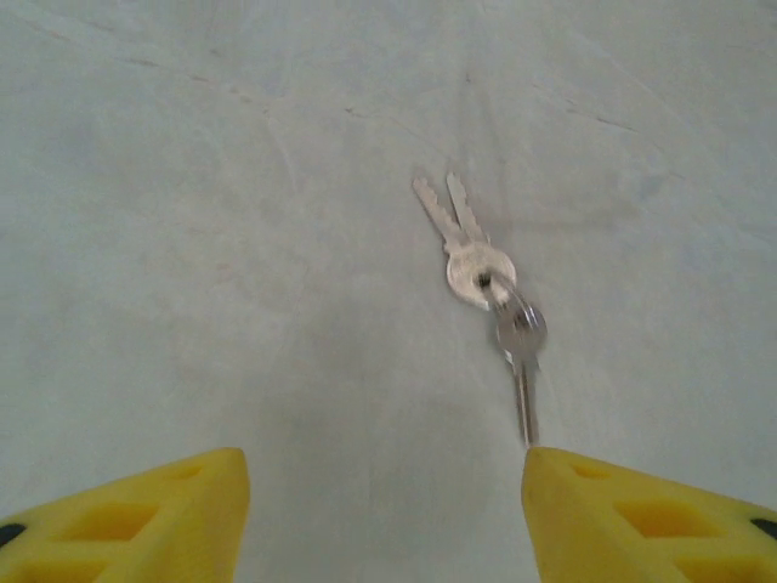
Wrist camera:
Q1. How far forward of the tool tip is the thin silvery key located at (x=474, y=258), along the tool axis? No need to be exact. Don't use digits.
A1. Fifty-seven millimetres.

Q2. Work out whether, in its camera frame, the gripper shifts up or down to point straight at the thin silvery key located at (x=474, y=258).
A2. Up.

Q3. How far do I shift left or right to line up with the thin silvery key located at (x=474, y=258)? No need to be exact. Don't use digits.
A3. Twenty-five millimetres to the right.

